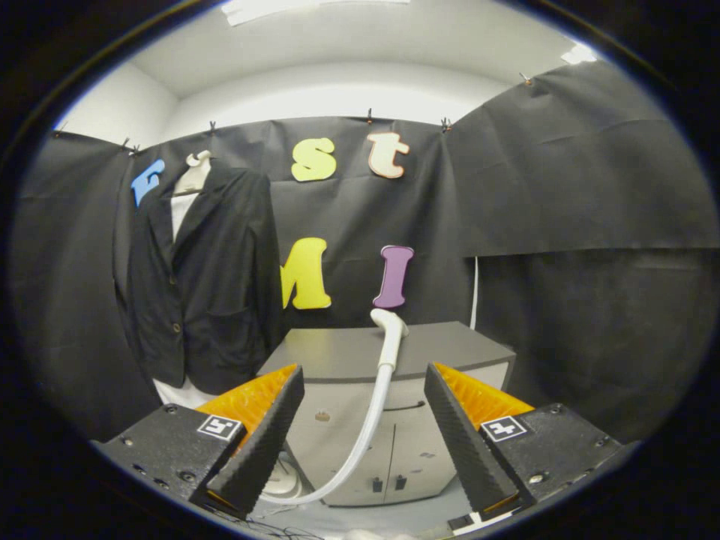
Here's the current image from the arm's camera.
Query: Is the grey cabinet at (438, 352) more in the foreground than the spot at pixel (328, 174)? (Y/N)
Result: Y.
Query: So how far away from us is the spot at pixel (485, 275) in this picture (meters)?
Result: ~0.888 m.
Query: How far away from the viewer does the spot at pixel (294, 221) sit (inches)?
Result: ~36.6 in.
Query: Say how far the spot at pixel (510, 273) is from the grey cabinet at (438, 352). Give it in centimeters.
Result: ~50.6 cm.
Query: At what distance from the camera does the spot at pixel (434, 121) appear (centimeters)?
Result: ~96.2 cm.
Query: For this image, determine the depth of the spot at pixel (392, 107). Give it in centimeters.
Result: ~94.3 cm.
